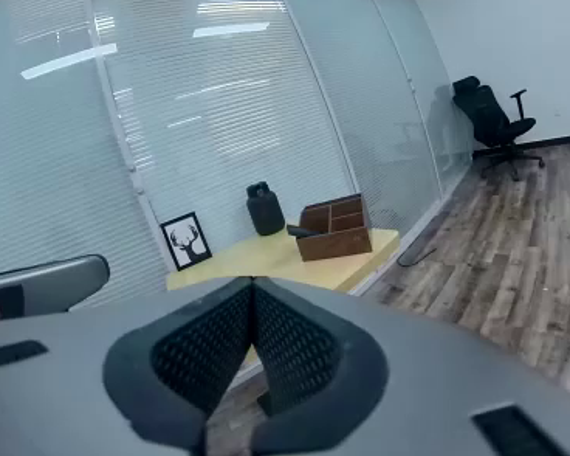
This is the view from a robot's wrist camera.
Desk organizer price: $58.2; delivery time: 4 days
Query: Tell me the distance from the viewpoint to the box at (335, 227). (Unit: cm)
Result: The box at (335, 227) sits about 66.0 centimetres away.
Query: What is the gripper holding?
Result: Nothing
Query: How far does the camera sit from point (422, 168) in cm?
Result: Around 177.8 centimetres.
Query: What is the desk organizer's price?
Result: It's $58.2.
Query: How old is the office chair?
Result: Can't tell from the photo.
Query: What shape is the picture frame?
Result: The picture frame is rectangular.
